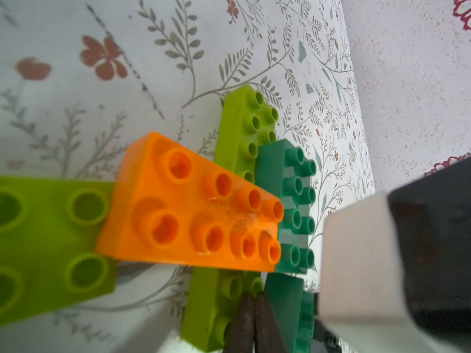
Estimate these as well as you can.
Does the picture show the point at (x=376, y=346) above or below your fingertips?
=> Below.
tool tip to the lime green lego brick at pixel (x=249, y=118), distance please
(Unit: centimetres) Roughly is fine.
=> 8 cm.
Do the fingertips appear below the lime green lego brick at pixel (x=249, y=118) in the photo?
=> Yes.
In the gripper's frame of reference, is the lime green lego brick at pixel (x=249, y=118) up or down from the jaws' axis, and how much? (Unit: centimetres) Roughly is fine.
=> Up 7 cm.
